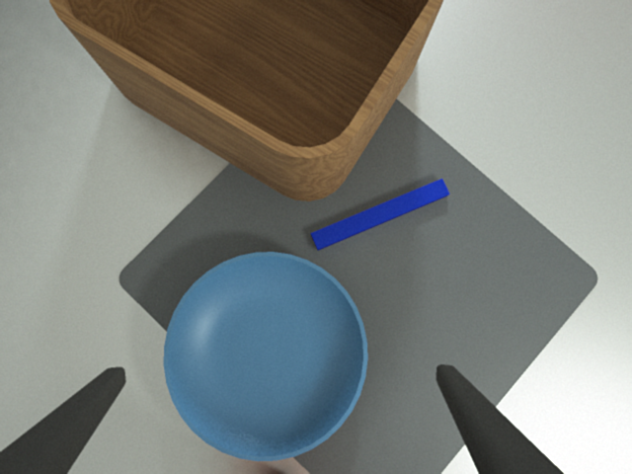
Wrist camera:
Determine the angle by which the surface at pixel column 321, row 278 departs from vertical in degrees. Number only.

39

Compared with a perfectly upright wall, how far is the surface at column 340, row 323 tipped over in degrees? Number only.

50

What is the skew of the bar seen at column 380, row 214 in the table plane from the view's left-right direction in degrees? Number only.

23

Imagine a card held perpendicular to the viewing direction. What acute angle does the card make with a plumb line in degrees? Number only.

80

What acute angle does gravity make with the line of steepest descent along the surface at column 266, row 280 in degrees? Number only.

57

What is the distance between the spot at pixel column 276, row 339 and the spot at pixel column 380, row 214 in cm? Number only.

12.3

